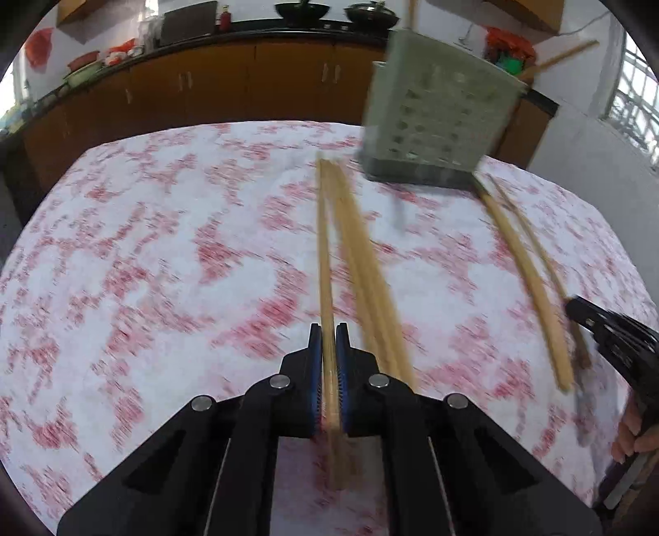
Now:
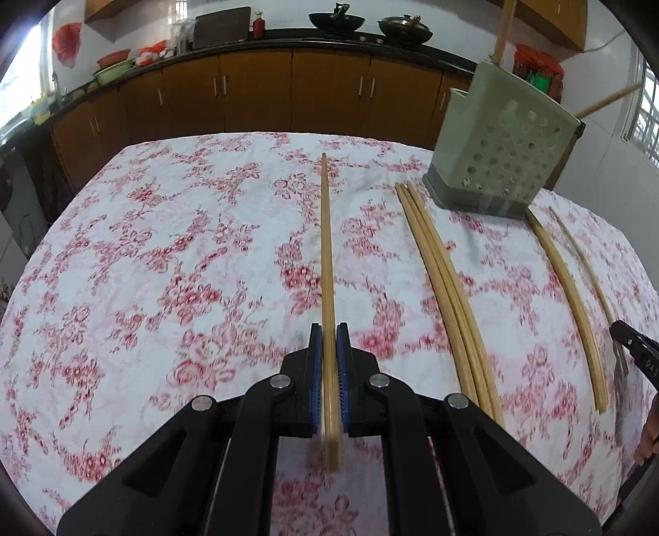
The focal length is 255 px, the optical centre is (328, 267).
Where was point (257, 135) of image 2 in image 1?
[201, 127]
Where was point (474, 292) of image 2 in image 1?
[392, 260]
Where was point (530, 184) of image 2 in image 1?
[469, 151]
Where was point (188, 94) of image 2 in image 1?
[155, 91]
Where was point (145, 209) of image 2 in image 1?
[98, 206]
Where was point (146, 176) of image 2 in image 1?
[102, 175]
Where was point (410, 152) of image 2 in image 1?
[348, 130]
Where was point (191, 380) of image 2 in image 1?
[121, 347]
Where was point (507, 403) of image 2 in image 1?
[429, 377]
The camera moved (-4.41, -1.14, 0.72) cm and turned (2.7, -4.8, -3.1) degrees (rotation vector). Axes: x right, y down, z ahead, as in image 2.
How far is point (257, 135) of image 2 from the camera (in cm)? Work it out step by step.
Match in image 1: (201, 127)
Lens distortion: too large to triangulate
Estimated depth ~ 28.3 cm
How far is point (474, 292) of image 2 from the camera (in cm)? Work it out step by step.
Match in image 1: (392, 260)
Lens distortion: too large to triangulate
Estimated depth ~ 15.5 cm
